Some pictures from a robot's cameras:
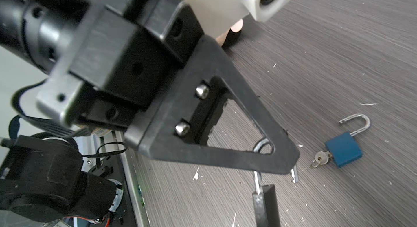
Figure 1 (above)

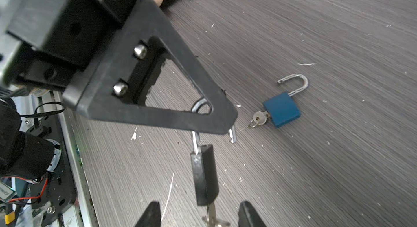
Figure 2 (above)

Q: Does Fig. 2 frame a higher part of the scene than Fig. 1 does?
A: no
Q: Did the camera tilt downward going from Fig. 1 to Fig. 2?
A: yes
